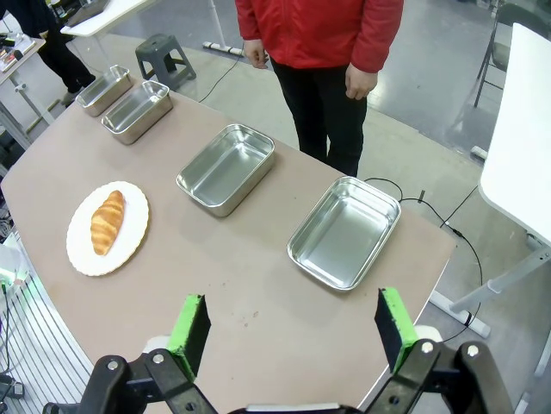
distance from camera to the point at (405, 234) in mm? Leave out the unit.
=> 528
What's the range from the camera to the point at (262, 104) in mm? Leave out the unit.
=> 2075
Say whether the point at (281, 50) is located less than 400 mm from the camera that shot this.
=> No
